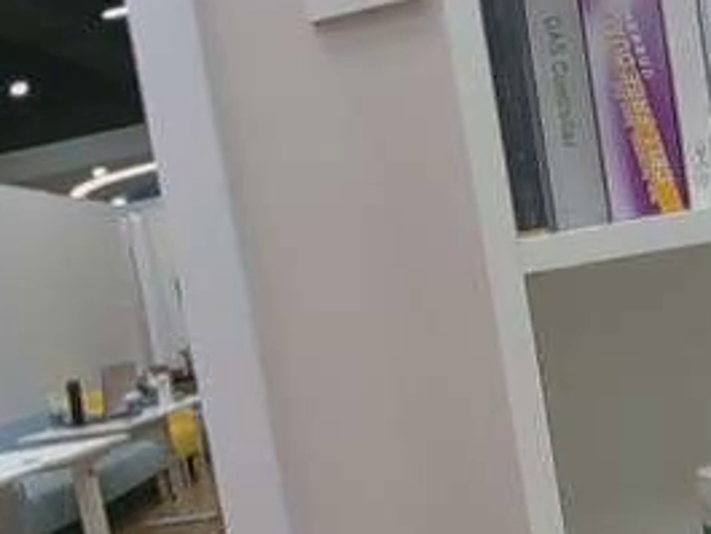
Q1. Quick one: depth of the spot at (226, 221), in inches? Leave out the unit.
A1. 32.5

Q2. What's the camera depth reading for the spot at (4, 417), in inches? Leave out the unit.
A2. 233.4

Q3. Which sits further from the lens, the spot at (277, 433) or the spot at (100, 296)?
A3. spot at (100, 296)

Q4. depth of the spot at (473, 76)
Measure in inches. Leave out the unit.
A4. 21.7

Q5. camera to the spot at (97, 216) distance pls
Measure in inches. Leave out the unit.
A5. 275.0

